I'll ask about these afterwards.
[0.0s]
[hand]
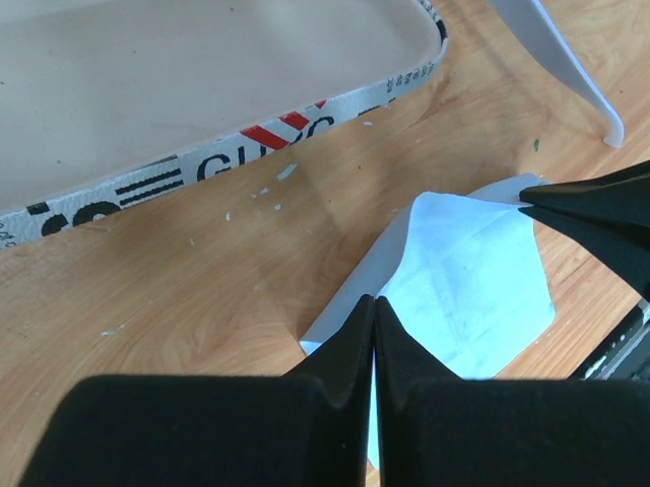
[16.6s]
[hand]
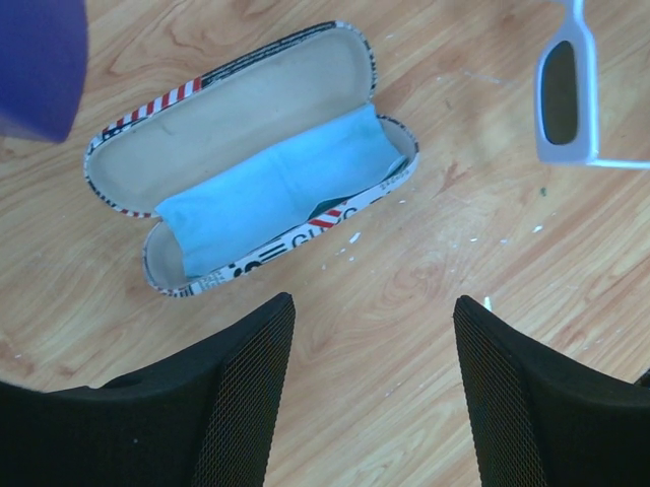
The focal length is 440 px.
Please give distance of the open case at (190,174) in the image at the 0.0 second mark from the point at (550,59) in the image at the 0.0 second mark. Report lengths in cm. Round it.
17 centimeters.
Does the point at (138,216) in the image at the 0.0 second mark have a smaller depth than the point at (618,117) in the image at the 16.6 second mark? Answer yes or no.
Yes.
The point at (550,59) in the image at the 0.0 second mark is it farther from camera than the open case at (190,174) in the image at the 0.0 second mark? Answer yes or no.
Yes.
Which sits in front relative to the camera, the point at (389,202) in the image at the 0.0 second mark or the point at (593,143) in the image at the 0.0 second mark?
The point at (389,202) in the image at the 0.0 second mark.
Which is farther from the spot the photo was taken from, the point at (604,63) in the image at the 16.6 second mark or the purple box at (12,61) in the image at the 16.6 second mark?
The point at (604,63) in the image at the 16.6 second mark.
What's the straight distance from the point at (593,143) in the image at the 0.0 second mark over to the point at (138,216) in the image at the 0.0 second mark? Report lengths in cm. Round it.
23 centimeters.
